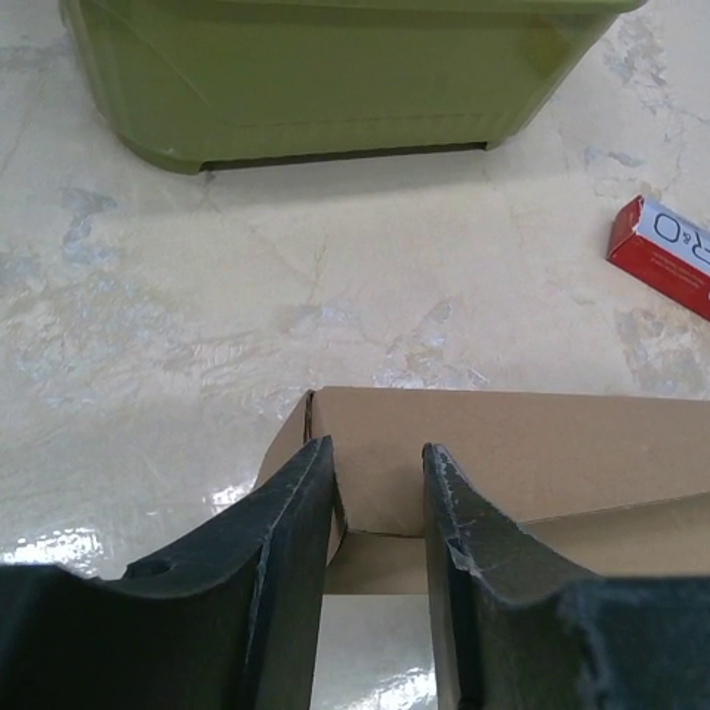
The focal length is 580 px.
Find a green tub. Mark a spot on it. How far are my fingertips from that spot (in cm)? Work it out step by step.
Where the fingertips would meet: at (376, 455), depth ≈ 14.8 cm
Green tub: at (200, 82), depth ≈ 30.9 cm
Ahead = object depth - fingertip depth = 30.9 - 14.8 = 16.1 cm
Right of the fingertips ≈ -10.4 cm
Down from the fingertips ≈ -17.4 cm
Straight-line distance = sqrt(ahead^2 + right^2 + down^2) = sqrt(16.1^2 + (-10.4)^2 + (-17.4)^2) = 25.9 cm
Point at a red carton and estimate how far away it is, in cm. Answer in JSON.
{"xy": [657, 244], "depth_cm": 46.1}
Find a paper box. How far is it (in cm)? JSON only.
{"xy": [638, 487], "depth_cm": 17.6}
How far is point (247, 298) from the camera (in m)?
0.38
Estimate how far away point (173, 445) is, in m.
0.33
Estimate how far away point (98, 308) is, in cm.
34.5
